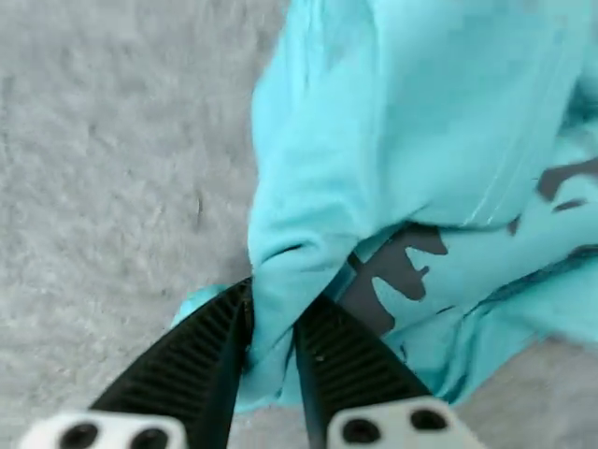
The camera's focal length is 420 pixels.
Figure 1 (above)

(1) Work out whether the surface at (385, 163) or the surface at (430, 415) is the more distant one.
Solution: the surface at (385, 163)
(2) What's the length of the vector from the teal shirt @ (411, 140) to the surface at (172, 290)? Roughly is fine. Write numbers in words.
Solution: twelve centimetres
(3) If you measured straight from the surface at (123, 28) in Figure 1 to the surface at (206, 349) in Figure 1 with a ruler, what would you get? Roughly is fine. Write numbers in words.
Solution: thirteen centimetres
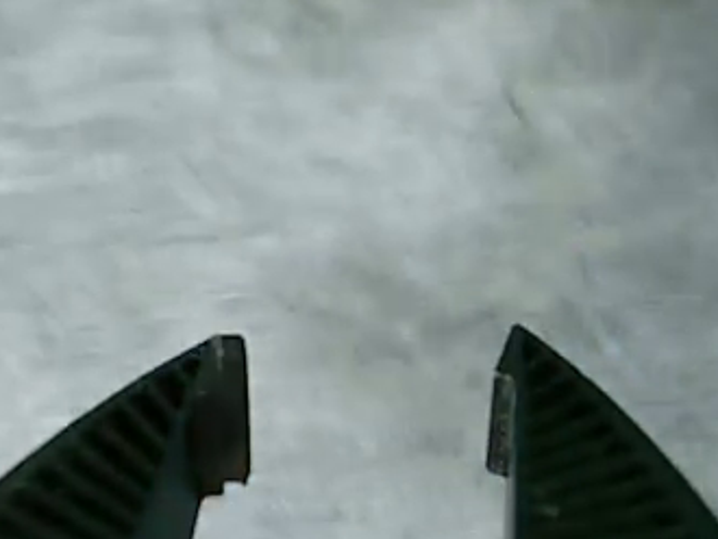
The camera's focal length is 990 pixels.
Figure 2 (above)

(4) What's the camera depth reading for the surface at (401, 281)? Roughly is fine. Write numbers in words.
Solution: eighteen centimetres
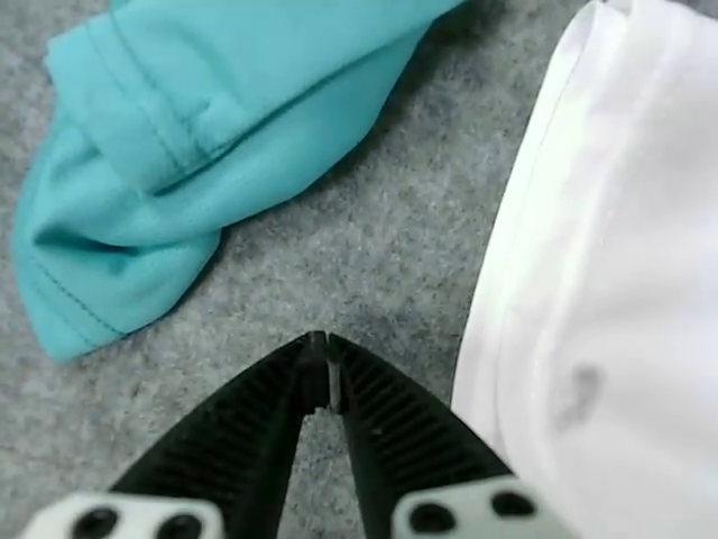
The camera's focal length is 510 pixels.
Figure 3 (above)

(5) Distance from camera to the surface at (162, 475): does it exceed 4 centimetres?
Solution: yep
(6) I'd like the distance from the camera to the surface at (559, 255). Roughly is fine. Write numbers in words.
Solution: thirteen centimetres
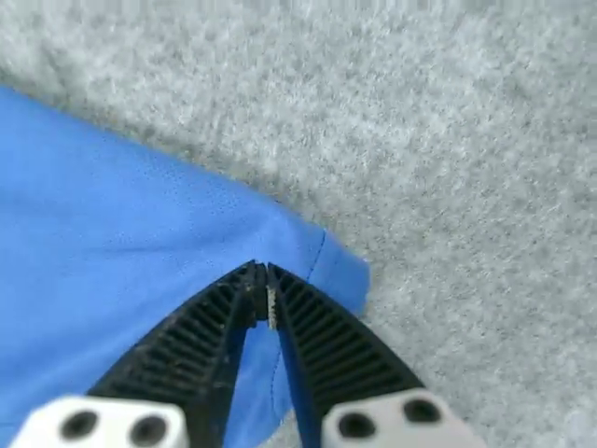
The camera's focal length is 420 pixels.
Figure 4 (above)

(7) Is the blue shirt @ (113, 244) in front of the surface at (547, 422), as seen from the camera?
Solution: yep
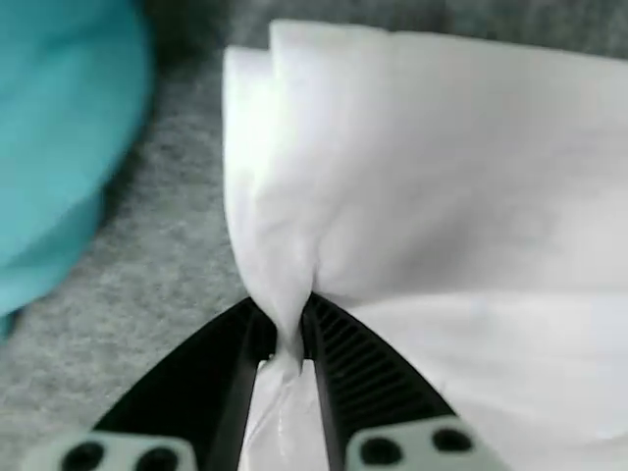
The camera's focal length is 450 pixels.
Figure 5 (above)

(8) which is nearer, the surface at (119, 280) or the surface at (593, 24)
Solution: the surface at (593, 24)
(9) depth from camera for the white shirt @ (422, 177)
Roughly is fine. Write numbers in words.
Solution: ten centimetres
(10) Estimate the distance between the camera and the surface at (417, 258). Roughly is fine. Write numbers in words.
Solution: twelve centimetres
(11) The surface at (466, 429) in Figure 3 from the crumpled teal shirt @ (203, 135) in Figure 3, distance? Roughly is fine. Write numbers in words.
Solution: eight centimetres
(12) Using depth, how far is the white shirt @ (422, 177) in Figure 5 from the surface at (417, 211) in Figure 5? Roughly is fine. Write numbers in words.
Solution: one centimetre
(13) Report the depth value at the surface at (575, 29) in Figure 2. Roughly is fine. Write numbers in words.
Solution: fifteen centimetres
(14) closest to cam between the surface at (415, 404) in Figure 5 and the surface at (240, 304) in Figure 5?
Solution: the surface at (415, 404) in Figure 5
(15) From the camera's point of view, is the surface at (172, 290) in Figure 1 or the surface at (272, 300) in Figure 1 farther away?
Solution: the surface at (172, 290) in Figure 1
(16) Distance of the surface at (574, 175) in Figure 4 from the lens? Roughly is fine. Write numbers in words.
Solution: seventeen centimetres
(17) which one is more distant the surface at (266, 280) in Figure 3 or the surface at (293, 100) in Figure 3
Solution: the surface at (266, 280) in Figure 3
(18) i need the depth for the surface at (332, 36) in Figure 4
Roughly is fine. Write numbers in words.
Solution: fourteen centimetres
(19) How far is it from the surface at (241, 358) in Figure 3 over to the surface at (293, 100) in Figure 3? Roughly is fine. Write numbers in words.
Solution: seven centimetres
